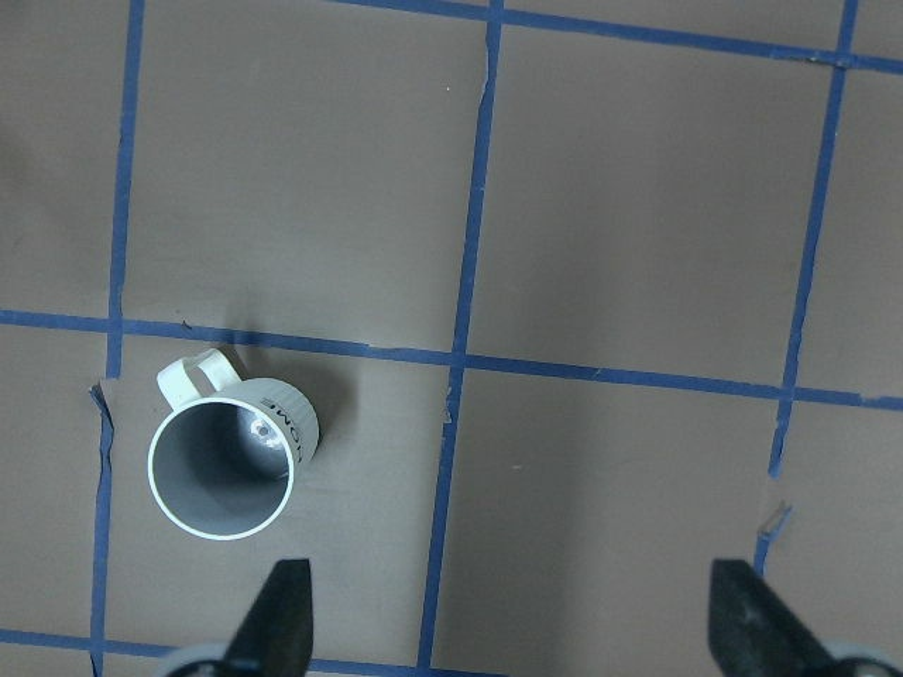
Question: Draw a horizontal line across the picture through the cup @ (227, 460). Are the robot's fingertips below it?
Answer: Yes

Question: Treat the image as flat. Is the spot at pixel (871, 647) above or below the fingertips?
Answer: Below

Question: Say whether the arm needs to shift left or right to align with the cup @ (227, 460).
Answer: Left

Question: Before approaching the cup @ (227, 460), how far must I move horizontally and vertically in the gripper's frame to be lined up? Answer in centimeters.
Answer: Left: 16 cm; down: 5 cm

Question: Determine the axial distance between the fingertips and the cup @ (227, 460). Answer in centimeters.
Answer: 26 cm

